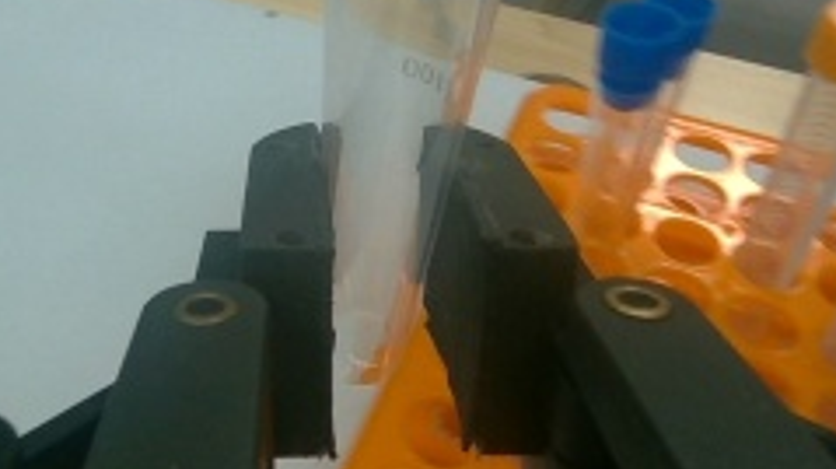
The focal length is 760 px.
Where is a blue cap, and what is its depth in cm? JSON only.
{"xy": [645, 29], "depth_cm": 16.3}
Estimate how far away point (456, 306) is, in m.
0.09
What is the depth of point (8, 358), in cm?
25.1
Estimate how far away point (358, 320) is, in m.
0.10
